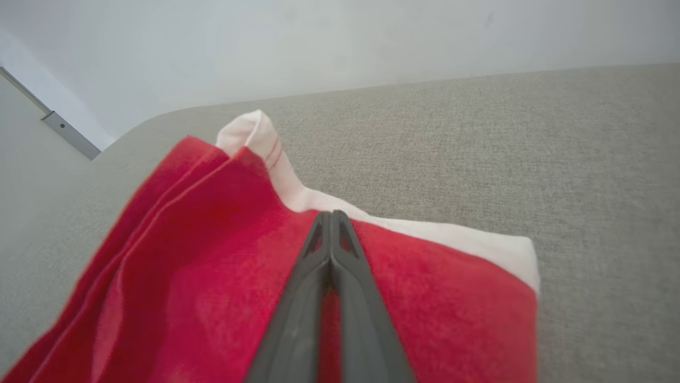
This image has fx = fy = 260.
If you measured from the camera, would the spot at 425,51 or the spot at 68,155 be closer?
A: the spot at 68,155 B: the spot at 425,51
B
Would you say the spot at 395,76 is behind the spot at 149,101, depth-wise, from the camera's view?
A: Yes B: No
B
Measure the spot at 425,51 to the spot at 177,19, straight line.
A: 21.3 centimeters B: 43.2 centimeters
B
In three-dimensional space, how far apart are the spot at 550,50 and the spot at 395,76?
A: 46.9 centimeters B: 30.6 centimeters C: 20.0 centimeters D: 13.0 centimeters
C
i need the depth for the spot at 451,66
A: 115.3 centimeters B: 36.8 centimeters C: 65.1 centimeters D: 204.3 centimeters
B
Estimate the distance between the camera and the spot at 177,19.
A: 22.7 centimeters B: 44.6 centimeters
B
What distance separates the spot at 550,50 from the camera?
A: 10.6 centimeters B: 18.2 centimeters C: 31.2 centimeters D: 53.8 centimeters
C
